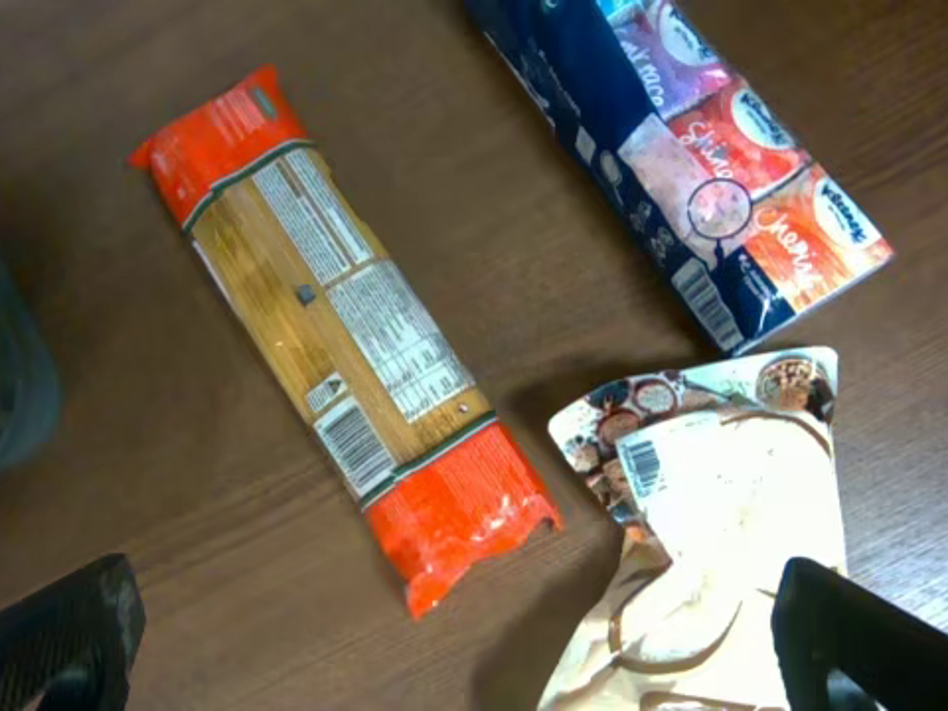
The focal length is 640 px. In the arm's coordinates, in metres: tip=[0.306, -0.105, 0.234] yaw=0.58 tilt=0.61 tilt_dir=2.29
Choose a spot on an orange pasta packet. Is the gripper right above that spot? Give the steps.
Orange pasta packet: pixel (445, 484)
Where the gripper would land: (502, 508)
Offset right in the image ≈ -0.027 m
Offset up in the image ≈ 0.010 m
Image right, in the arm's axes = (cos(yaw), sin(yaw)) = (cos(0.58), sin(0.58)) = (0.836, 0.548)
Image up, in the arm's axes = (-sin(yaw), cos(yaw)) = (-0.548, 0.836)
Move = offset right × image right + offset up × image up = -0.027 × (0.836, 0.548) + 0.010 × (-0.548, 0.836) = (-0.028, -0.006) m
Goal = tip + move = (0.306, -0.105) + (-0.028, -0.006) = (0.278, -0.111) m
Distance to move = √((-0.028)² + (-0.006)²) = 0.029 m
Lined up (within 0.02 m)? 0.029 ≥ 0.02, so no
